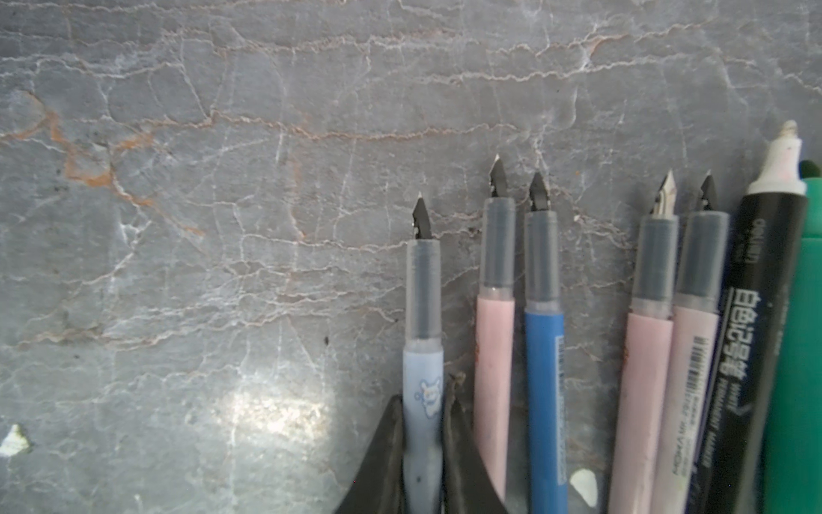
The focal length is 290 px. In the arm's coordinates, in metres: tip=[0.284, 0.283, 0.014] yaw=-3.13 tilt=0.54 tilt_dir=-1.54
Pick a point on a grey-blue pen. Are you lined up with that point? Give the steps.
Grey-blue pen: at (424, 386)
Going straight down, the gripper lands at: (418, 413)
Error right in the picture ≈ 0.002 m
Error up in the picture ≈ 0.011 m
Picture right, in the arm's axes = (cos(yaw), sin(yaw)) = (cos(-3.13), sin(-3.13)) = (-1.000, -0.012)
Picture up, in the arm's axes = (-sin(yaw), cos(yaw)) = (0.012, -1.000)
Move = error right × picture right + error up × picture up = 0.002 × (-1.000, -0.012) + 0.011 × (0.012, -1.000) = (-0.002, -0.011) m
New position = tip + move = (0.284, 0.283) + (-0.002, -0.011) = (0.282, 0.272) m
Length of the move = √((-0.002)² + (-0.011)²) = 0.011 m
Lined up (within 0.02 m)? 0.011 < 0.02, so yes
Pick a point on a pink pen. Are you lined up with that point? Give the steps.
Pink pen: at (495, 302)
Going straight down, the gripper lands at: (418, 413)
Error right in the picture ≈ 0.024 m
Error up in the picture ≈ 0.034 m
Picture right, in the arm's axes = (cos(yaw), sin(yaw)) = (cos(-3.13), sin(-3.13)) = (-1.000, -0.012)
Picture up, in the arm's axes = (-sin(yaw), cos(yaw)) = (0.012, -1.000)
Move = error right × picture right + error up × picture up = 0.024 × (-1.000, -0.012) + 0.034 × (0.012, -1.000) = (-0.024, -0.034) m
New position = tip + move = (0.284, 0.283) + (-0.024, -0.034) = (0.260, 0.249) m
Length of the move = √((-0.024)² + (-0.034)²) = 0.042 m
Lined up (within 0.02 m)? 0.042 ≥ 0.02, so no
